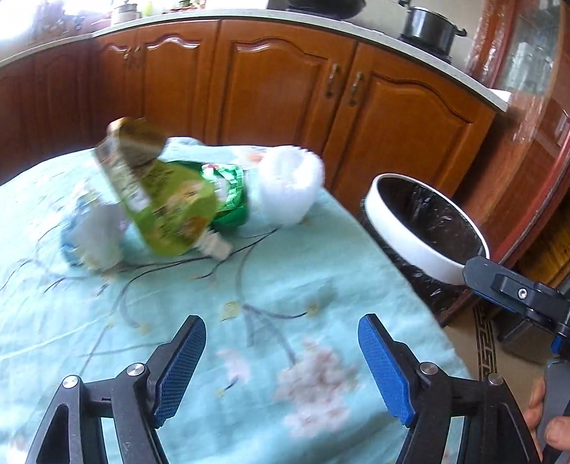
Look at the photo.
(1) Given 34 cm, is the surface at (185, 217) nearer the camera than that? (yes/no)
Solution: Yes
(2) Would you say the surface at (361, 403) or the tabletop at (319, 299) is farther from the camera? Answer in a sentence.
Solution: Out of the surface at (361, 403) and the tabletop at (319, 299), the one further from the camera is the tabletop at (319, 299).
(3) Taking the surface at (348, 88) as the reference, how far behind it is the surface at (484, 334) in depth? Answer in a sentence.
Solution: The additional distance from the camera to the surface at (484, 334), beyond the surface at (348, 88), is 20.3 cm.
(4) How long would a straight line from the surface at (484, 334) to the tabletop at (319, 299) be? Answer in a sentence.
Solution: The distance separating the surface at (484, 334) and the tabletop at (319, 299) is roughly 117.2 cm.
(5) For the log: distance between the surface at (185, 217) and the surface at (361, 403)? Answer in a sentence.
Solution: The surface at (361, 403) lies at a distance from the surface at (185, 217) of about 17.5 cm.
